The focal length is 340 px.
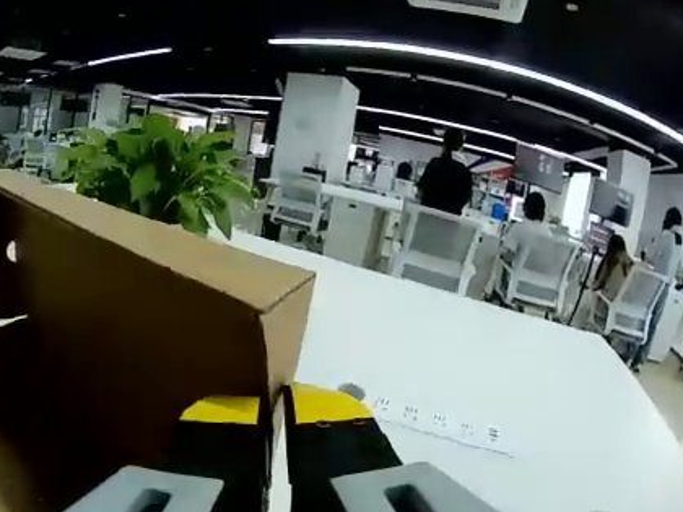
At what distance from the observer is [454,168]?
2450mm

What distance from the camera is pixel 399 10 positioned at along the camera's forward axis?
260.0 centimetres

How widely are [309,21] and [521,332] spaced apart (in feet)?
12.037

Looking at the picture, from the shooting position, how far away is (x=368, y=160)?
565.4 cm

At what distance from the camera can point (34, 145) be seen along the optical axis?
3.634 m

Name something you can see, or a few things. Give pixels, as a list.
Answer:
- shoe box (129, 338)

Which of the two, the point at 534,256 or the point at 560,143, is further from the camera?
the point at 560,143

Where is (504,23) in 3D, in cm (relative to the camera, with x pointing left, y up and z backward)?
(-163.0, 204.2, -235.5)

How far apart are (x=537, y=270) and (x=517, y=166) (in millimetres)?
1037

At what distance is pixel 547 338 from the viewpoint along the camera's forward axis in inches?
29.27

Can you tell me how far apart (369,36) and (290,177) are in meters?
1.911

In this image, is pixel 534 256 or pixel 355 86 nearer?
pixel 534 256

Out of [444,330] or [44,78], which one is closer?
[444,330]

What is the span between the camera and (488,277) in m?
2.736

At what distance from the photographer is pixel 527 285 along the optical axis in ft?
7.216

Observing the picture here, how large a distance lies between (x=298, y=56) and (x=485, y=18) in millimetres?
3022

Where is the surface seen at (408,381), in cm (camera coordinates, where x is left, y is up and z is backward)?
(-10.8, -19.0, -49.5)

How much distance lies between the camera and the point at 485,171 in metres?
5.700
